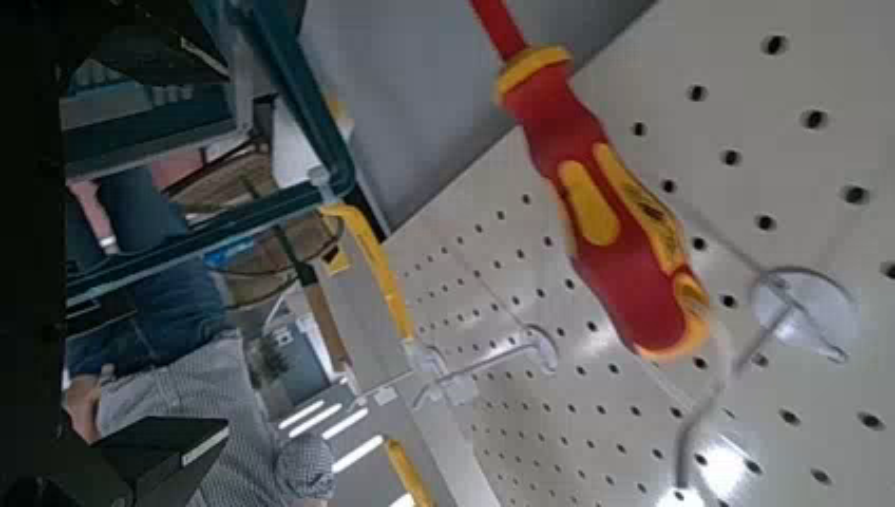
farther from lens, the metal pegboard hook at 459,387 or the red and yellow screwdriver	the metal pegboard hook
